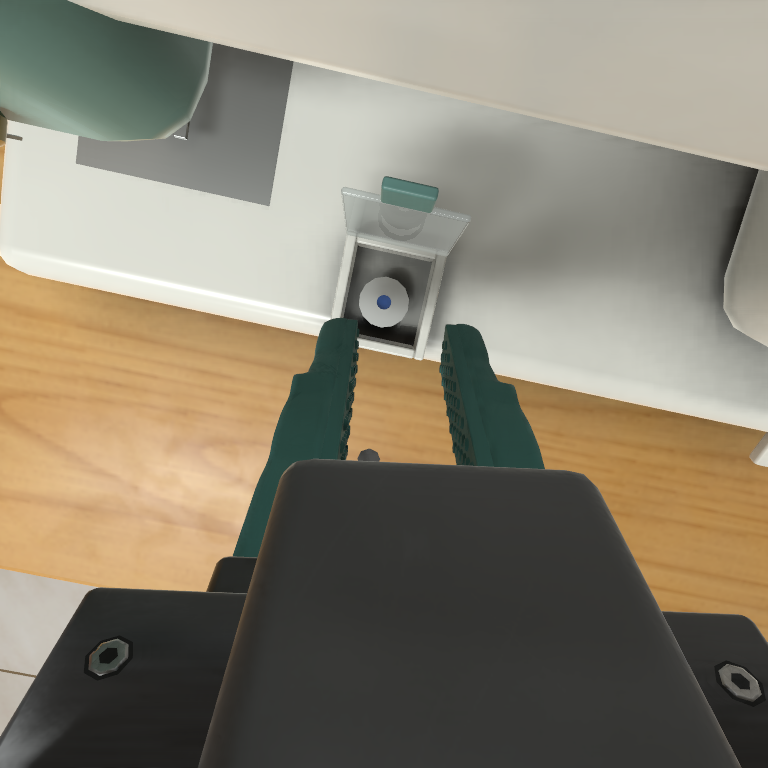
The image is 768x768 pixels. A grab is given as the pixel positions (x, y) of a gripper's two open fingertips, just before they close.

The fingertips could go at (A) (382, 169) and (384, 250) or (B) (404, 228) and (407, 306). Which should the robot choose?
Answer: A

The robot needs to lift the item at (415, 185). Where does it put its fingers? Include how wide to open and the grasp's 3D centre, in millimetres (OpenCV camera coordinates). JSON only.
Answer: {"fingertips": [[379, 251], [402, 161]], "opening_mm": 30, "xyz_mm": [2, -59, 173]}

